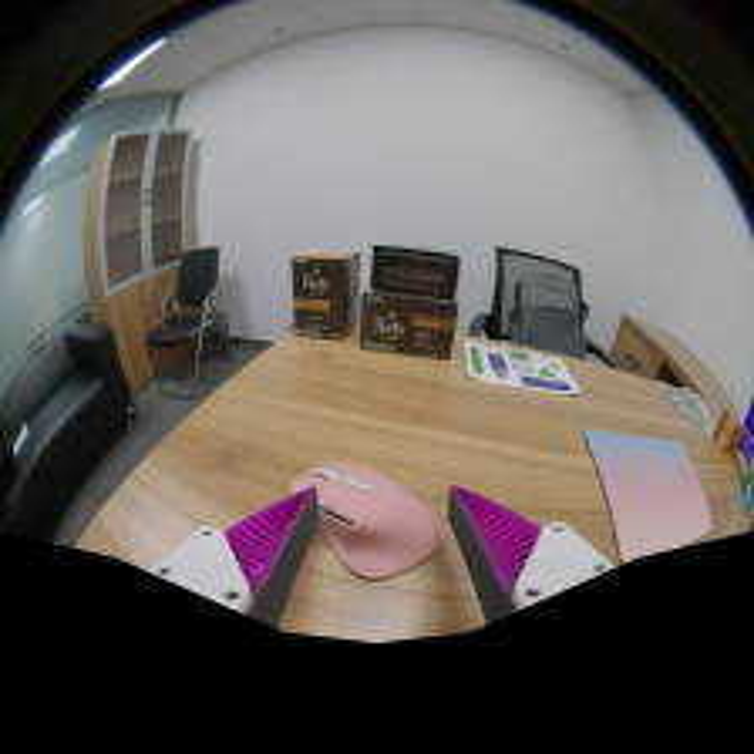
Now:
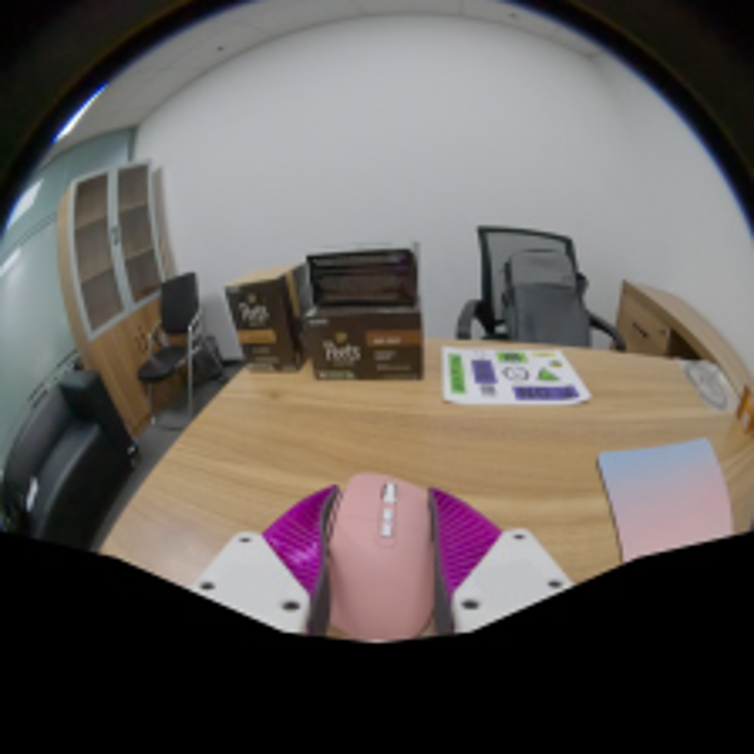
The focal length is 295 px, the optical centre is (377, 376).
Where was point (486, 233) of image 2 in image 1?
[503, 254]
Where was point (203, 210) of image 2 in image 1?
[236, 189]
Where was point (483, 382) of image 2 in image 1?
[496, 369]
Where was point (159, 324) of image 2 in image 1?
[174, 293]
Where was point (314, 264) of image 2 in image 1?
[378, 253]
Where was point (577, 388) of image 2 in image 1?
[570, 384]
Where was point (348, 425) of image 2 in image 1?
[392, 384]
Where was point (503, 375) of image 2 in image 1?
[512, 367]
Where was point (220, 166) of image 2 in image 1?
[259, 149]
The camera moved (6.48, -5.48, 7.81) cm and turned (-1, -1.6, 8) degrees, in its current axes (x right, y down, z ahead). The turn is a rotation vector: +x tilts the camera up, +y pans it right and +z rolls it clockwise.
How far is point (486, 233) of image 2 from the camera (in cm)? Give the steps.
Same point in image 1: (503, 254)
Lens distortion: too large to triangulate
Estimated depth ≈ 100.1 cm
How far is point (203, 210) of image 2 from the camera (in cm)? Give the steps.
Same point in image 1: (236, 189)
Lens distortion: too large to triangulate
Estimated depth ≈ 149.7 cm
